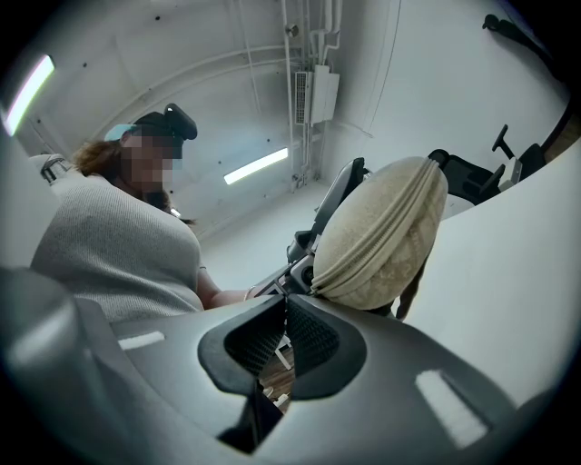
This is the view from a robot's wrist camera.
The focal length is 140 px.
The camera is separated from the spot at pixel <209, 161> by 205.1 cm.
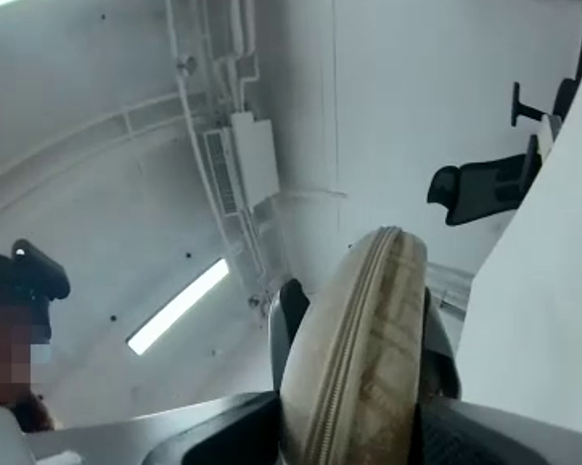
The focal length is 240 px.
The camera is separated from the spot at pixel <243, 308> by 337.1 cm.
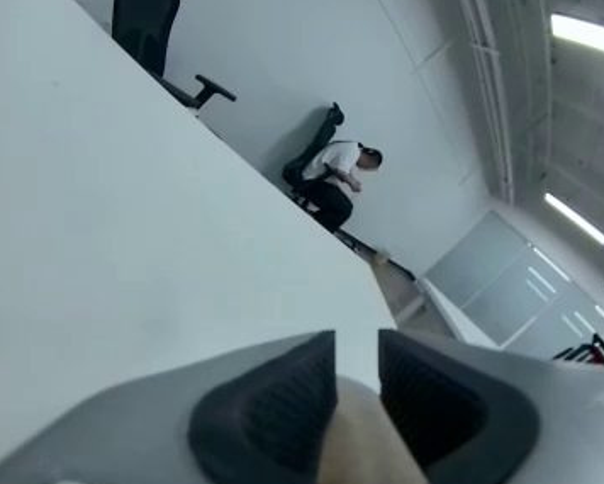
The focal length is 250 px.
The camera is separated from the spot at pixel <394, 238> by 392.7 cm.
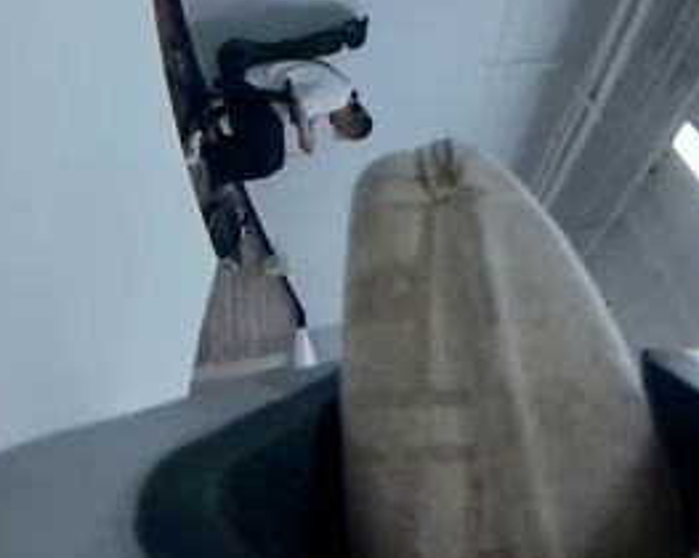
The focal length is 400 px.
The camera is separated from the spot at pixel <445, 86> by 255.6 cm.
